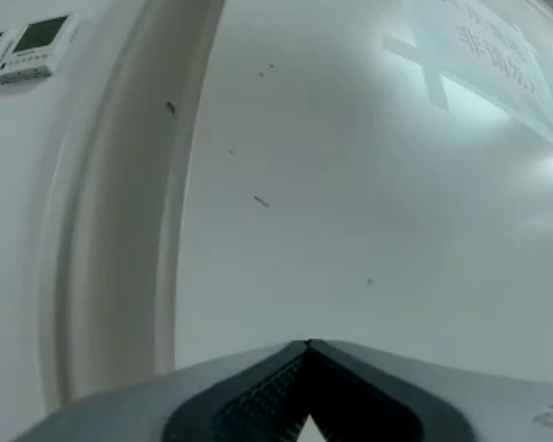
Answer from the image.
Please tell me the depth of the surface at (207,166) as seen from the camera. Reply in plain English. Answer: 4.3 inches.
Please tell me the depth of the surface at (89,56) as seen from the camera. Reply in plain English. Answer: 7.6 inches.
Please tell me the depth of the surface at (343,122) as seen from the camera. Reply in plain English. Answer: 5.1 inches.
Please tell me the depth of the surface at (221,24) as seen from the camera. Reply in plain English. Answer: 5.0 inches.
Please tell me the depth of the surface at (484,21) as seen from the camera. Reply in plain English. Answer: 9.1 inches.
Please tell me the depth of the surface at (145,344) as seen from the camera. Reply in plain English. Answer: 5.9 inches.
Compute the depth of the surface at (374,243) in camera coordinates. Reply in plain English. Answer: 4.7 inches.
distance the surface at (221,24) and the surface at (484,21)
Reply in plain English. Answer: I get 14.5 inches.
